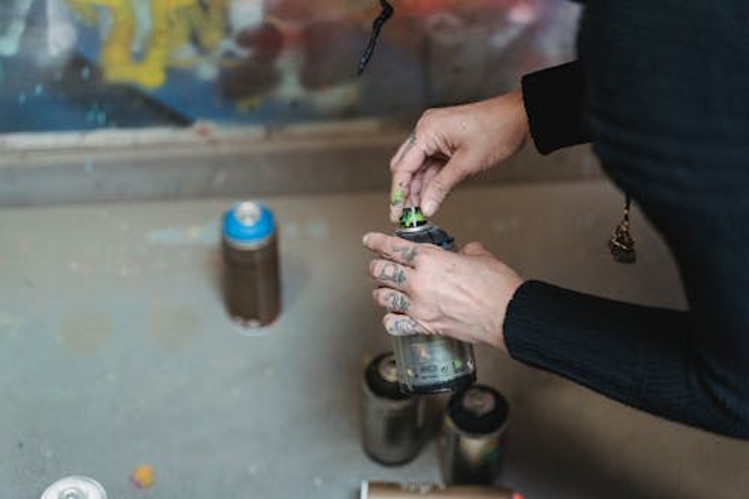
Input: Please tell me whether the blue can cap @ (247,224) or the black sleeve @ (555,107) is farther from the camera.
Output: The blue can cap
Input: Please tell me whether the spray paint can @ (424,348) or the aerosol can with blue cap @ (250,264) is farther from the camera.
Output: The aerosol can with blue cap
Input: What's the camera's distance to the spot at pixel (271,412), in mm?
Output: 1782 mm
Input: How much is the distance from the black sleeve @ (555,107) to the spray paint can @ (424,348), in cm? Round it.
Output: 27 cm
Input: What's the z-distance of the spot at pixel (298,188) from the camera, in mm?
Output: 2123 mm
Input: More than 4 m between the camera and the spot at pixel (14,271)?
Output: No
